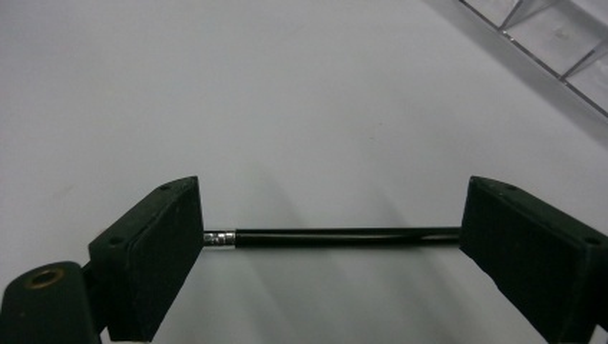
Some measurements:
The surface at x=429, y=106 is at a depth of 15.2 centimeters.
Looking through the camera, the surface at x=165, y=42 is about 16.7 centimeters away.
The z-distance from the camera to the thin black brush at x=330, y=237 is 12.1 centimeters.
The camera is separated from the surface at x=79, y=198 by 12.8 centimeters.
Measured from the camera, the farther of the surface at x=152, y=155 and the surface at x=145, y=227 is the surface at x=152, y=155.
